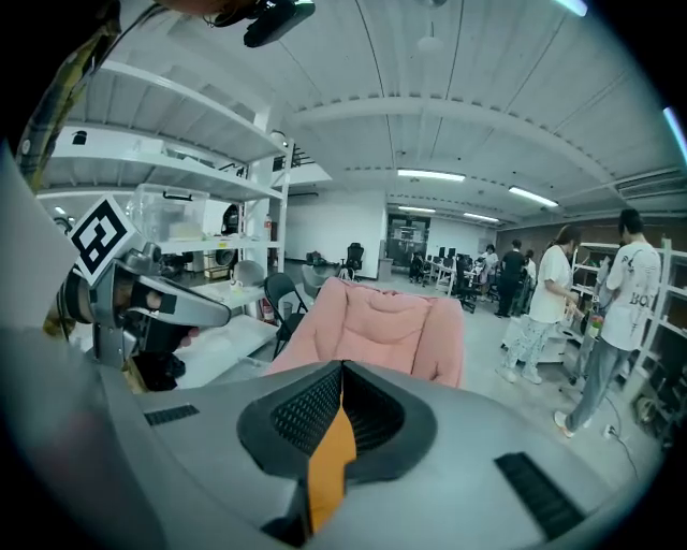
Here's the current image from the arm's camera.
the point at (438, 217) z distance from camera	4.84 m
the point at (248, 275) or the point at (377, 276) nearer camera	the point at (248, 275)
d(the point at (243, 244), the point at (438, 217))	5.77 m
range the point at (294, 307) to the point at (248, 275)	0.77 m
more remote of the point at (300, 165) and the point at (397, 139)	the point at (300, 165)
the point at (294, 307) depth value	1.93 m
